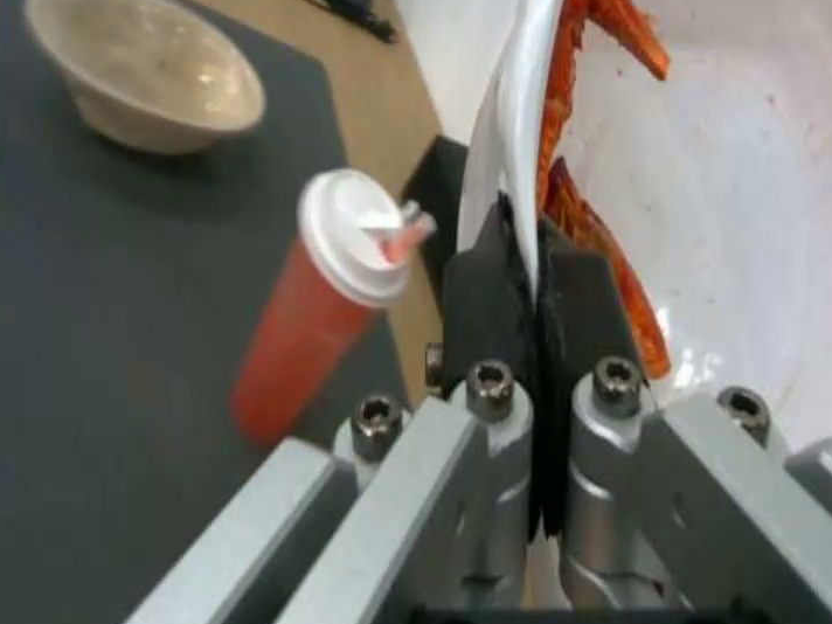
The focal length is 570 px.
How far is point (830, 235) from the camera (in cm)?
21.6
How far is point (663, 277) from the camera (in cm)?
21.0
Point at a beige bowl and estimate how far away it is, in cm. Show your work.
Position in the image: (161, 83)
Edge pixels: (96, 128), (178, 5)
Size in pixels = √((178 − 96)² + (128 − 5)²) = 148 px
Actual size ≈ 14.5 cm
Distance from the camera = focal length × actual size ÷ size in pixels = 570 × 14.5 ÷ 148 = 55.8 cm
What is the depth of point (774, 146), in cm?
21.3
